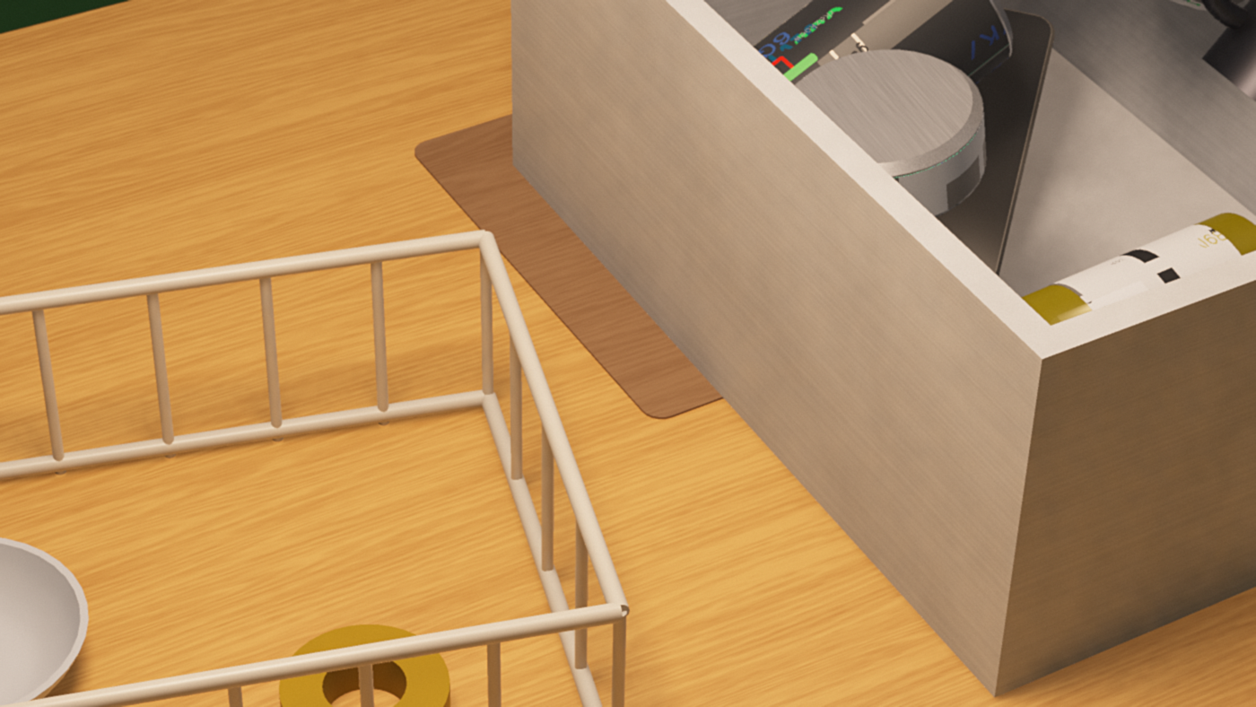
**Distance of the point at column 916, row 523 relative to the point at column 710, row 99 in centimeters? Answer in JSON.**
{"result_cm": 19.3}

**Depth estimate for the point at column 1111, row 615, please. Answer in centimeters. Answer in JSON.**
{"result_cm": 112.5}

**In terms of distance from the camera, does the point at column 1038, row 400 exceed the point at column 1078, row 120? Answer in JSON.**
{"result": false}

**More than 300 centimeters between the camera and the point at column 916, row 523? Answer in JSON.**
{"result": false}

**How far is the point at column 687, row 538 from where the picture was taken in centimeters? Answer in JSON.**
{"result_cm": 118.5}

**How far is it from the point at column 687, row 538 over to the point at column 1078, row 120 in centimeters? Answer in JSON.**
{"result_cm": 35.7}

